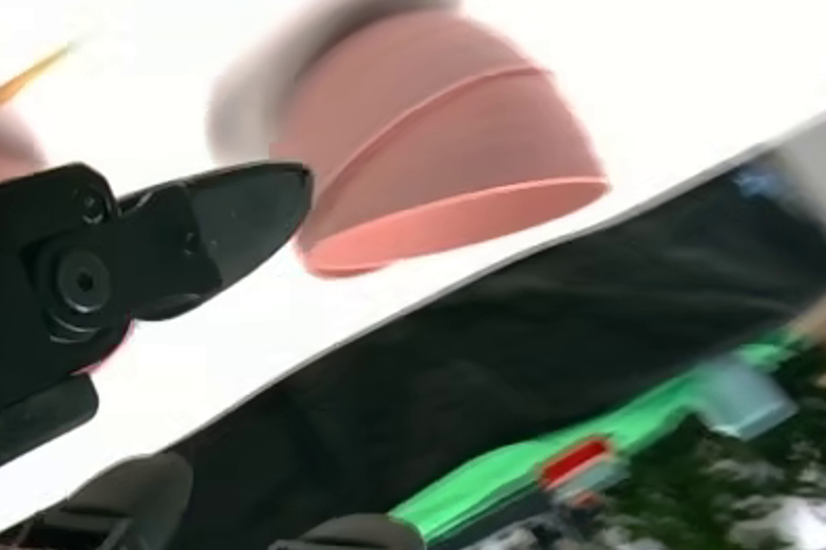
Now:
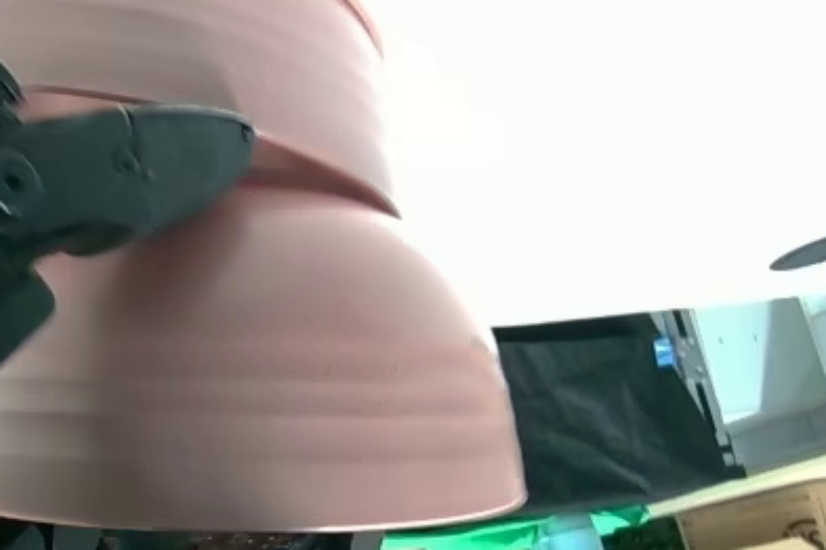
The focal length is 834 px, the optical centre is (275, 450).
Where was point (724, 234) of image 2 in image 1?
[778, 66]
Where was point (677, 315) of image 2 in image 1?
[755, 147]
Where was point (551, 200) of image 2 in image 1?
[632, 100]
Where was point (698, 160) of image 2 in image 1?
[740, 22]
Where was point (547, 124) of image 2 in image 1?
[618, 50]
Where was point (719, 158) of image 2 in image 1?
[756, 14]
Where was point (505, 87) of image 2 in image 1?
[584, 39]
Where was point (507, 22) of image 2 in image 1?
out of view
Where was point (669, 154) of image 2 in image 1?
[715, 29]
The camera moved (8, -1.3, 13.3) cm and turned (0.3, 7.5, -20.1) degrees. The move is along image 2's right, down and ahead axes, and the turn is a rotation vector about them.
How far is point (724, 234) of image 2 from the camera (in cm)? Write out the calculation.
Same point in image 1: (778, 66)
Lens distortion: too large to triangulate
Depth ≈ 50.8 cm
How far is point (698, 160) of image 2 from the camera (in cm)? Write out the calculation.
Same point in image 1: (740, 22)
Lens distortion: too large to triangulate
Depth ≈ 41.4 cm
